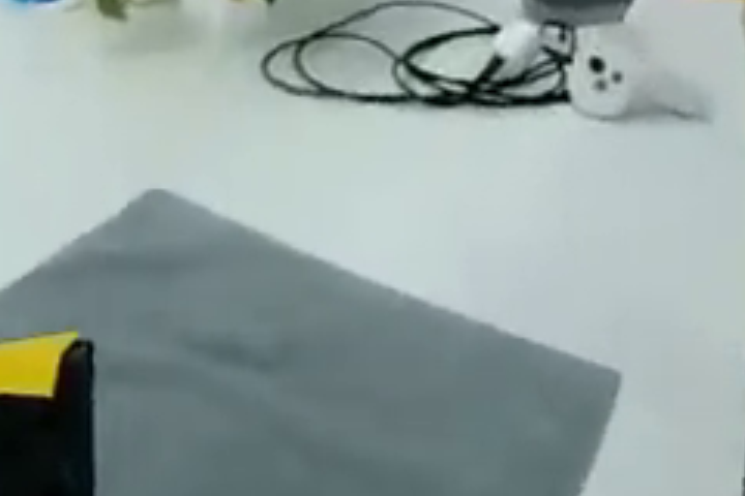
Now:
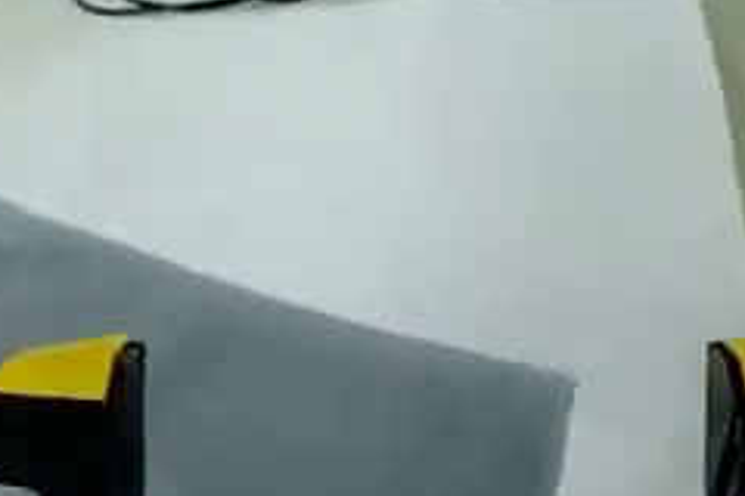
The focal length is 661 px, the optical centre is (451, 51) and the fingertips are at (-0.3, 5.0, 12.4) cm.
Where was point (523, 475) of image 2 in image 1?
[570, 444]
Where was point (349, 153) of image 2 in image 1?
[486, 219]
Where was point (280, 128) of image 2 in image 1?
[437, 196]
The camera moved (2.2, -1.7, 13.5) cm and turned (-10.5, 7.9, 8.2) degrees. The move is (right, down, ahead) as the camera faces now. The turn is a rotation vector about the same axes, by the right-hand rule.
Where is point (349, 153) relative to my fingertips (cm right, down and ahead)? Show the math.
In image 1: (486, 219)
Lens distortion: small
Without the rotation = (486, 219) rotated by (10.5, -7.9, -8.2) degrees = (410, 95)
Disparity in x = 410 - 349 = 61 px
Pixels from centre = 410 - 451 = -41 px
Depth = (focal length × move right - pixels from centre × move ahead) / disparity = (661 × 2.2 - (-41) × 13.5) / 61 = (1454.2 - (-553.5)) / 61 = 2007.7 / 61 = 32.9 cm
Right of the camera ≈ -5.2 cm
Down from the camera ≈ 5.2 cm
Offset = (right, down, depth) - fingertips = (-5.2, 5.2, 32.9) - (-0.3, 5.0, 12.4) = (-4.9, 0.2, 20.5) cm
Is that point where the fingertips would close? no
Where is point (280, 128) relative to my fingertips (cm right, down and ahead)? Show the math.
In image 1: (437, 196)
Lens distortion: small
Without the rotation = (437, 196) rotated by (10.5, -7.9, -8.2) degrees = (359, 81)
Disparity in x = 359 - 280 = 79 px
Pixels from centre = 359 - 451 = -92 px
Depth = (focal length × move right - pixels from centre × move ahead) / disparity = (661 × 2.2 - (-92) × 13.5) / 79 = (1454.2 - (-1242)) / 79 = 2696.2 / 79 = 34.1 cm
Right of the camera ≈ -9.1 cm
Down from the camera ≈ 4.1 cm
Offset = (right, down, depth) - fingertips = (-9.1, 4.1, 34.1) - (-0.3, 5.0, 12.4) = (-8.8, -0.9, 21.7) cm
Is that point where the fingertips would close? no
